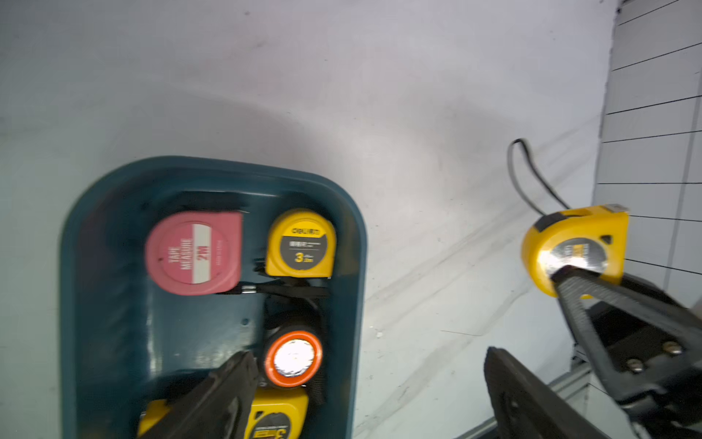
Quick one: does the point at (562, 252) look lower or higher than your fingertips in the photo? Higher
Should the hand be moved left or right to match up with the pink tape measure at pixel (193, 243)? Left
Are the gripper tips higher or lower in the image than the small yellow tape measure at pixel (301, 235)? Lower
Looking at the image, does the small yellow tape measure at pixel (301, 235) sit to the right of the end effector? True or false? False
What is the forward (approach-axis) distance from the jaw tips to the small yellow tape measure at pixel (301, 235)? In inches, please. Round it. Approximately 4 inches
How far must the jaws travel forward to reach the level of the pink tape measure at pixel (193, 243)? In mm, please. Approximately 84 millimetres
